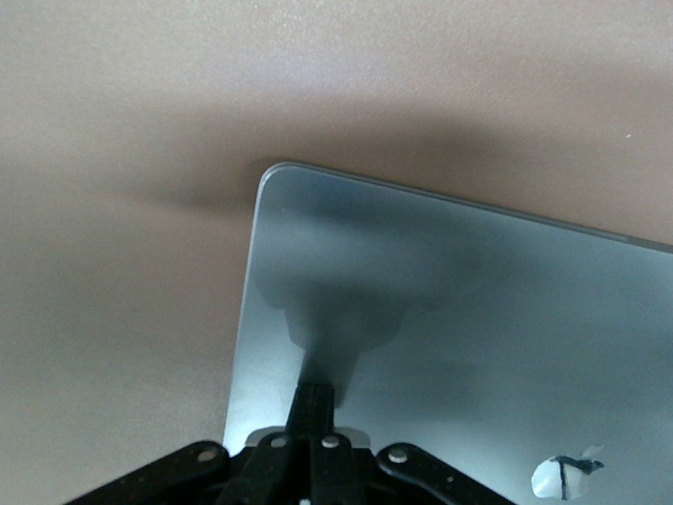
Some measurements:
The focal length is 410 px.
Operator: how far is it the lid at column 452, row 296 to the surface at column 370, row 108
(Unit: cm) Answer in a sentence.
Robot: A string stretched from the lid at column 452, row 296 to the surface at column 370, row 108 would measure 7.0 centimetres.
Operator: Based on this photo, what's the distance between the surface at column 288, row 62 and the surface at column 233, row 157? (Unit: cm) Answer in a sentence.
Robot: The 3D distance between the surface at column 288, row 62 and the surface at column 233, row 157 comes to 3.3 centimetres.
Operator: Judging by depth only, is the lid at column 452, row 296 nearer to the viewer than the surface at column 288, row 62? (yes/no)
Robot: no
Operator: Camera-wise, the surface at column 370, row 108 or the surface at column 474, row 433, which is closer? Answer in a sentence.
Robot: Between the surface at column 370, row 108 and the surface at column 474, row 433, the one closer to the camera is the surface at column 370, row 108.
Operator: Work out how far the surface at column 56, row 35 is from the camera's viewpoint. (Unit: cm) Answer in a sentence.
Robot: Measured from the camera, the surface at column 56, row 35 is 11.2 centimetres away.
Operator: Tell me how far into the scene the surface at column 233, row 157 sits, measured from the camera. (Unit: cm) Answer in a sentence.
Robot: The distance from the camera to the surface at column 233, row 157 is 12.8 centimetres.
